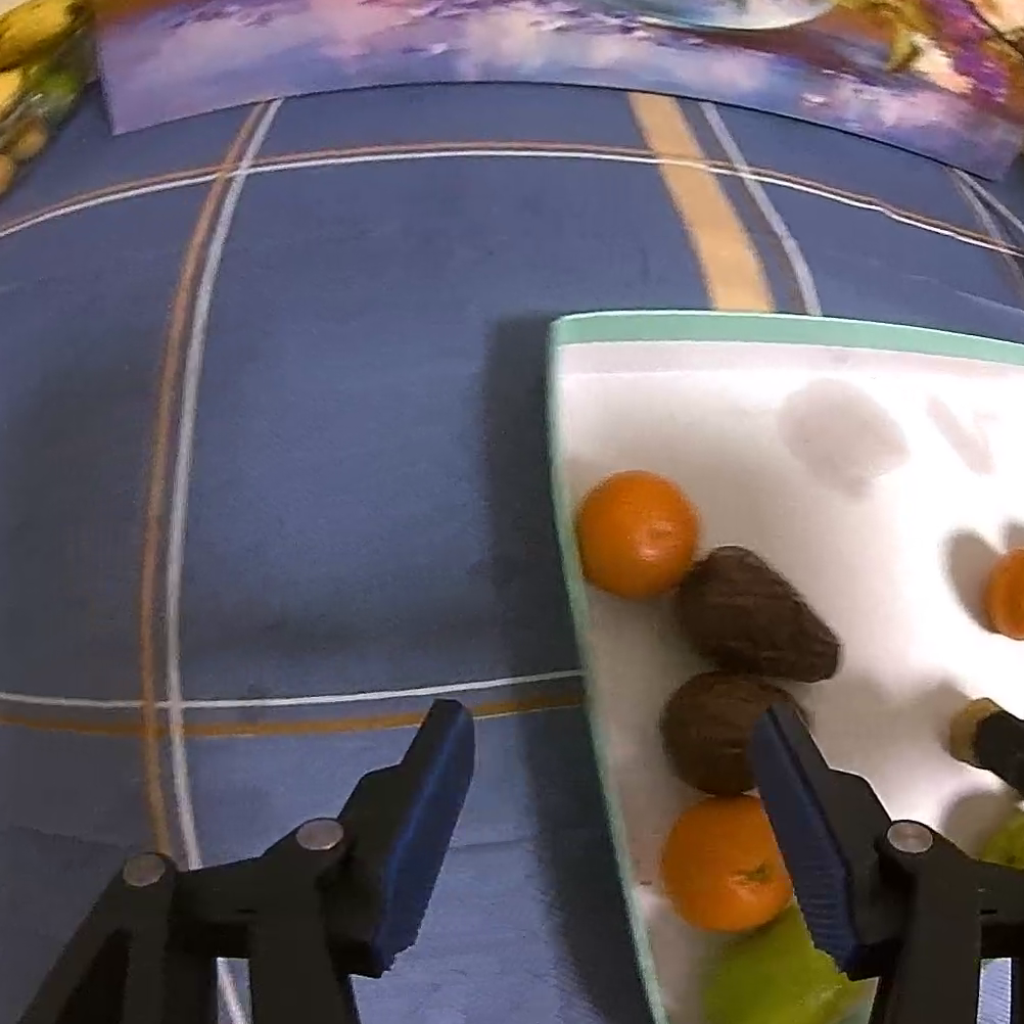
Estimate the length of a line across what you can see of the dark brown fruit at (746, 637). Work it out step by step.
True span: about 2.9 cm
Edges: (719, 665), (794, 589)
Span in pixels = sqrt((794 - 719)^2 + (665 - 589)^2) = 107 px
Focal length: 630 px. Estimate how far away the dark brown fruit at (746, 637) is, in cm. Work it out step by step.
Distance from the camera = focal length * true span / span in pixels = 630 * 2.9 / 107 = 17.1 cm
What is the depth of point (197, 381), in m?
0.177
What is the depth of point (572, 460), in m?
0.196
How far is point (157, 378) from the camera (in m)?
0.173
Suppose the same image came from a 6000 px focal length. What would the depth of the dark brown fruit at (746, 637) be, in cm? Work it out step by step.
Distance from the camera = focal length * true span / span in pixels = 6000 * 2.9 / 107 = 162.6 cm
